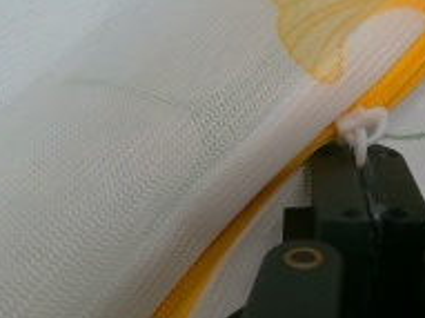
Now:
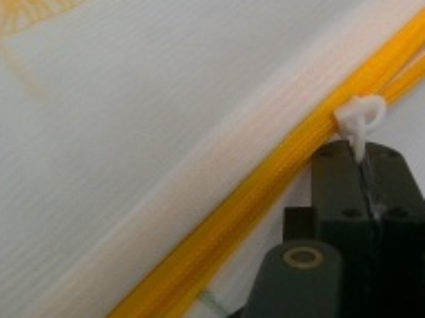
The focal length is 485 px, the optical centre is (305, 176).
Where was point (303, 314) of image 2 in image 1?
on the gripper
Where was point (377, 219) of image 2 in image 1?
on the gripper
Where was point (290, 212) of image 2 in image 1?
on the gripper
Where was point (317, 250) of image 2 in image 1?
on the gripper
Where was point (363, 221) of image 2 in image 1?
on the gripper
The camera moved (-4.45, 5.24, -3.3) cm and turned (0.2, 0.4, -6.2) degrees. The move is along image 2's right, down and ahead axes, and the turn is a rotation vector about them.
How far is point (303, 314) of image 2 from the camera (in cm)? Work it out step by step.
In image 1: it moves with the camera, so can't triangulate
Depth by eye ~ 6.3 cm
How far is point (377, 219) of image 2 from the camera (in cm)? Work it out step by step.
In image 1: it moves with the camera, so can't triangulate
Depth by eye ~ 8.6 cm
